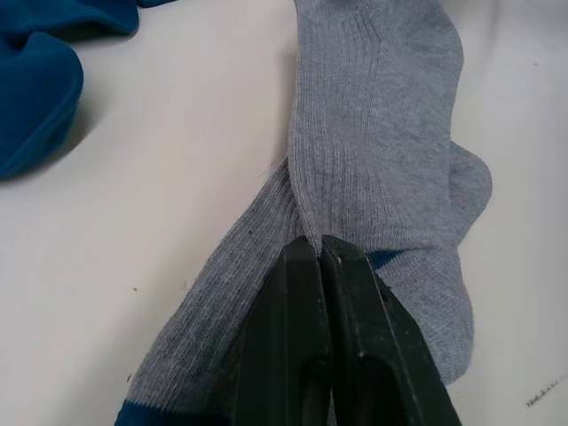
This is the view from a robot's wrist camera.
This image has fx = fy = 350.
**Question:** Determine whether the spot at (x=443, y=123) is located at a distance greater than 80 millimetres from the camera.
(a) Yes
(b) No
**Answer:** (a)

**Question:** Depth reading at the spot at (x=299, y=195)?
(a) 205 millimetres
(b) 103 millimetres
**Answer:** (b)

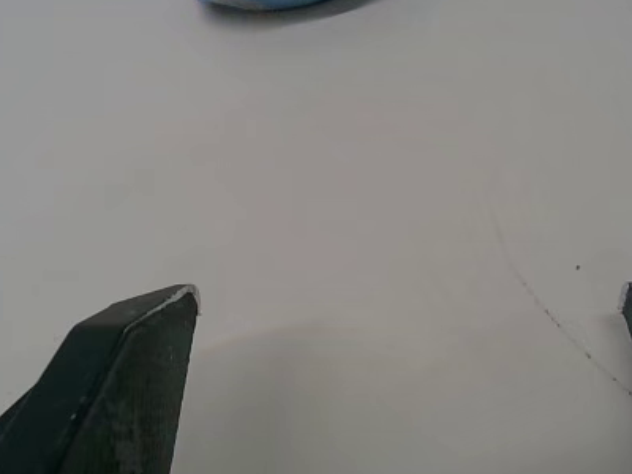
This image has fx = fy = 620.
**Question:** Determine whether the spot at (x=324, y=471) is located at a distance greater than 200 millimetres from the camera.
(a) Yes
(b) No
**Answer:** (b)

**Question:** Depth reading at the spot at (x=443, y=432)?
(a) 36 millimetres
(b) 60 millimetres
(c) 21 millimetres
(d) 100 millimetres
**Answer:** (d)

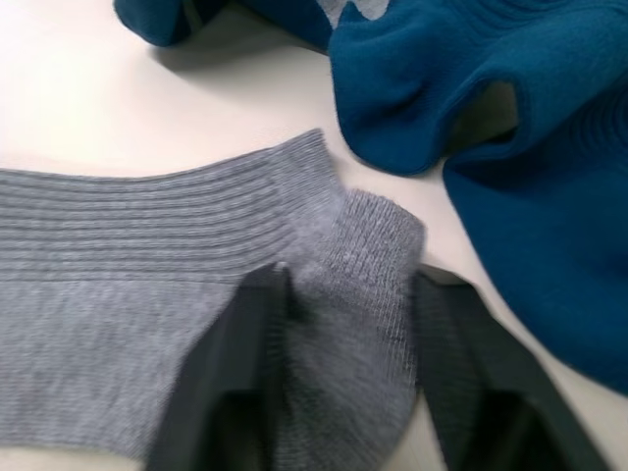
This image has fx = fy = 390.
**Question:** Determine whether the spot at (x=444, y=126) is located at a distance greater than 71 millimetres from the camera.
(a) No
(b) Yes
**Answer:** (b)

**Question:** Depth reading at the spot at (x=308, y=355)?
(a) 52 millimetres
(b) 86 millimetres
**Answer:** (b)

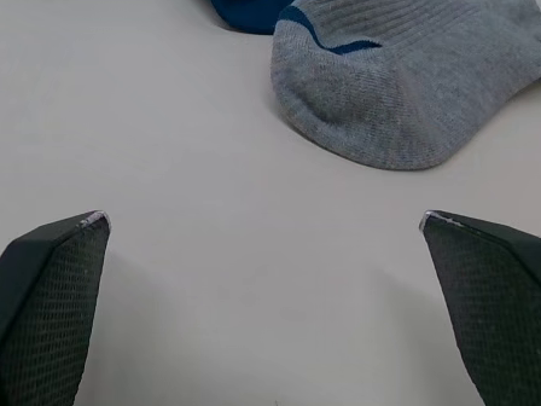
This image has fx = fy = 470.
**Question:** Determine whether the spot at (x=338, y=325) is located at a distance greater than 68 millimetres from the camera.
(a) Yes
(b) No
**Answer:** (a)

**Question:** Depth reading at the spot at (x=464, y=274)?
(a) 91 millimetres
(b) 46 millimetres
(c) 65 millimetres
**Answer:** (a)

